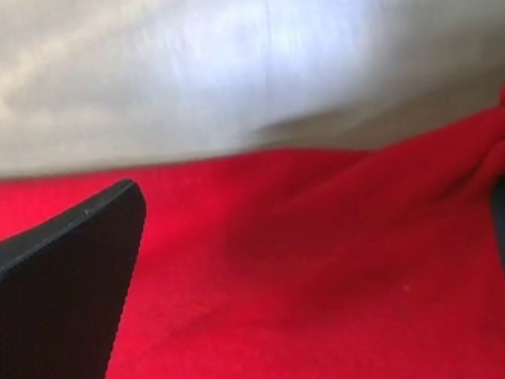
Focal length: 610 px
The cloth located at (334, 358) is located 56 mm from the end effector's fingertips.
